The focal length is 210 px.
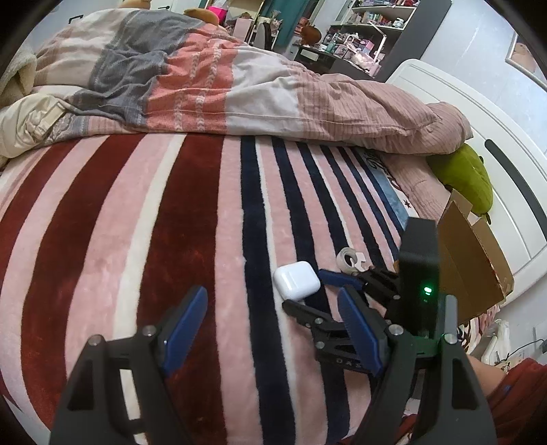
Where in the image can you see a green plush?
(468,178)

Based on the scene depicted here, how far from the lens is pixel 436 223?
0.119m

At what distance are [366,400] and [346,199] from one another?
340 millimetres

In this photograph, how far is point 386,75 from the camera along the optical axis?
99.8 centimetres

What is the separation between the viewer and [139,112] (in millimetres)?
274

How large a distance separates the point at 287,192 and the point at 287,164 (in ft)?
0.279

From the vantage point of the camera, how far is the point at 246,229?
0.833 ft

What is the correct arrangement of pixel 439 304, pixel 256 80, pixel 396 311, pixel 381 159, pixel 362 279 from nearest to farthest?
pixel 439 304
pixel 396 311
pixel 362 279
pixel 256 80
pixel 381 159

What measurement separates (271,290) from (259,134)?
318 millimetres

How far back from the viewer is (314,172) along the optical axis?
1.331 ft

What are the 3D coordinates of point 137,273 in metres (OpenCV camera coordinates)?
(-0.131, 0.040, 0.169)

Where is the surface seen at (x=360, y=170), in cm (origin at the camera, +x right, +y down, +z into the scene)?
(23.4, -16.2, 50.6)

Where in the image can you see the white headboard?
(496, 144)

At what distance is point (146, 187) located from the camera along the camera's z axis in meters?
0.232

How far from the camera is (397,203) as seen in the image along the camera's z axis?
47.6 centimetres

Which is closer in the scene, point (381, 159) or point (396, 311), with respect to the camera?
point (396, 311)

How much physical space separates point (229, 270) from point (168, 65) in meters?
0.385

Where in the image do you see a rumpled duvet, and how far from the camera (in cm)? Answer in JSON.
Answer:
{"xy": [222, 92], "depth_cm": 32.3}

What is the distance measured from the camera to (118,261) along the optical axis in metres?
0.167

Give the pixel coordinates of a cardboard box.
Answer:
[475,260]

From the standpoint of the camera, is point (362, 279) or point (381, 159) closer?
point (362, 279)
